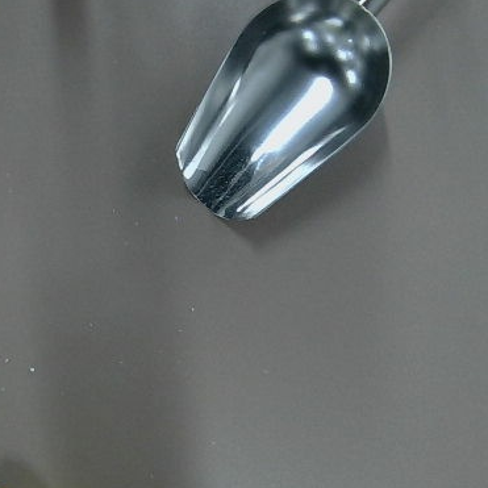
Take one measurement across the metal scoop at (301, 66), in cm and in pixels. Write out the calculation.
Physical span ≈ 9.7 cm
Edge pixels: (254, 19), (363, 128)
Span in pixels = √((363 - 254)² + (128 - 19)²) = 154 px
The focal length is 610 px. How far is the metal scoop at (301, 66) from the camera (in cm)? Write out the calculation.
Distance = focal length · physical span / span in pixels = 610 · 9.7 / 154 = 38.4 cm
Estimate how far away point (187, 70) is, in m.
0.42
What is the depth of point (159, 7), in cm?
43.3
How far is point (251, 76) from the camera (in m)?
0.39
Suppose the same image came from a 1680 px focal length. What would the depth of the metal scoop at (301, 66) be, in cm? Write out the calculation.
Distance = focal length · physical span / span in pixels = 1680 · 9.7 / 154 = 105.8 cm
